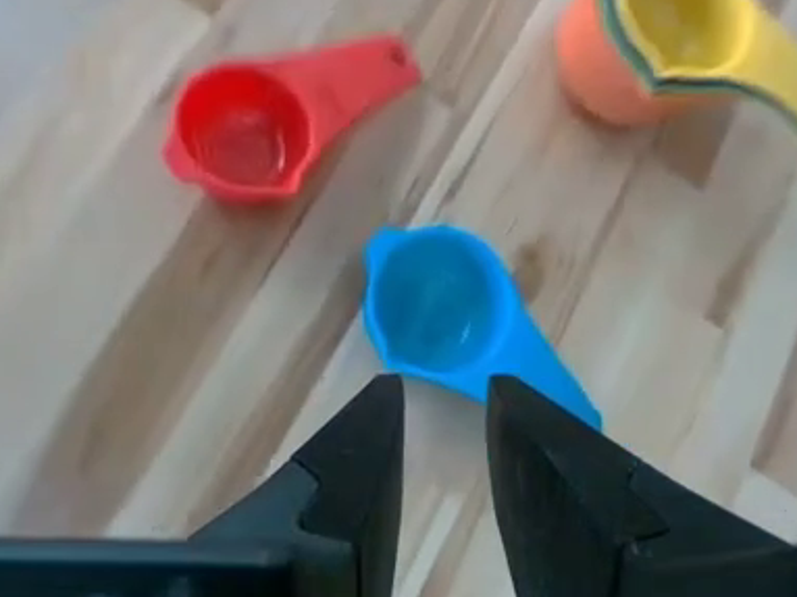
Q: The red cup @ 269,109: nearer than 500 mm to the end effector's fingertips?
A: Yes.
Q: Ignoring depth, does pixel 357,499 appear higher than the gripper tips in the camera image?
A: No.
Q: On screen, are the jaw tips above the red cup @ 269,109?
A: No.
